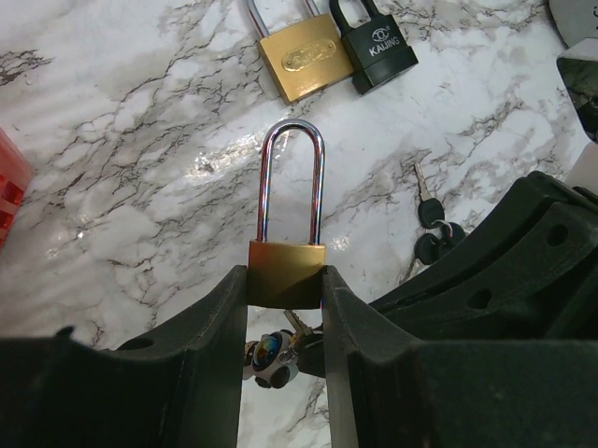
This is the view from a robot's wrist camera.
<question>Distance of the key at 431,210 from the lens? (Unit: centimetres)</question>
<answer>34.1</answer>
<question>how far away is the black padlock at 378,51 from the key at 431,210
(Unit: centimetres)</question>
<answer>14.7</answer>
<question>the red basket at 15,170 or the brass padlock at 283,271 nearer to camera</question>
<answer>brass padlock</answer>
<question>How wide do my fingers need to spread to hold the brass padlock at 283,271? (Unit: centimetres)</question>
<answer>2.4</answer>
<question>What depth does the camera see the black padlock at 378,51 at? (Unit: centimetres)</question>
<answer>29.4</answer>
